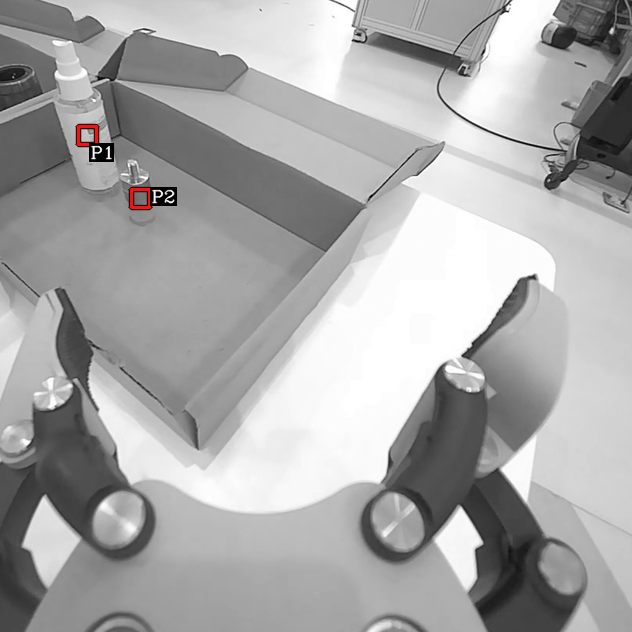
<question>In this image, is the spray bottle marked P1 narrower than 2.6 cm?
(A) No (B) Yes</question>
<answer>A</answer>
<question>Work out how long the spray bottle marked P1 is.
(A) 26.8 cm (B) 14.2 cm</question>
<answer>B</answer>
